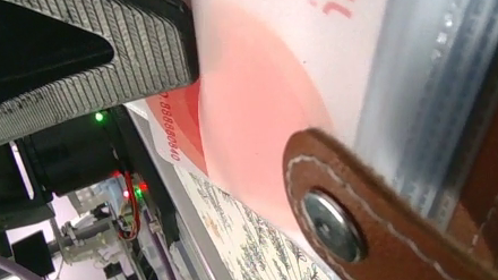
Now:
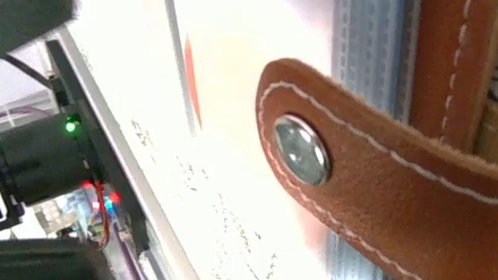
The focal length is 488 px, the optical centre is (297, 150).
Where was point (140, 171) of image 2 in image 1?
[171, 164]
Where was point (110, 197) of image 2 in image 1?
[139, 186]
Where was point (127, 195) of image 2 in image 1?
[156, 188]
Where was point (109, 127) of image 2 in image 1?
[138, 117]
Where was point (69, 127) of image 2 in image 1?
[98, 117]
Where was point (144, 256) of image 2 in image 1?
[174, 247]
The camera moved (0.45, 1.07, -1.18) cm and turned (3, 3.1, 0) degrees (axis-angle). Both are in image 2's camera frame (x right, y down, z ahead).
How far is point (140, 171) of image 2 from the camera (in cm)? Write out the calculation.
Same point in image 1: (171, 164)
Lens distortion: small
Without the rotation = (171, 164) rotated by (-3, -3.1, 0) degrees = (142, 190)
Disparity in y = 190 - 171 = 19 px
Pixels from centre = 190 - 150 = 40 px
Depth = (focal length × move down - pixels from centre × move ahead) / disparity = (488 × 1.07 - 40 × (-1.18)) / 19 = (522.16 - (-47.2)) / 19 = 569.36 / 19 = 30.0 cm
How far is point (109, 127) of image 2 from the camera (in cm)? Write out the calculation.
Same point in image 1: (138, 117)
Lens distortion: small
Without the rotation = (138, 117) rotated by (-3, -3.1, 0) degrees = (109, 142)
Disparity in y = 142 - 127 = 15 px
Pixels from centre = 142 - 150 = -8 px
Depth = (focal length × move down - pixels from centre × move ahead) / disparity = (488 × 1.07 - (-8) × (-1.18)) / 15 = (522.16 - 9.44) / 15 = 512.72 / 15 = 34.2 cm
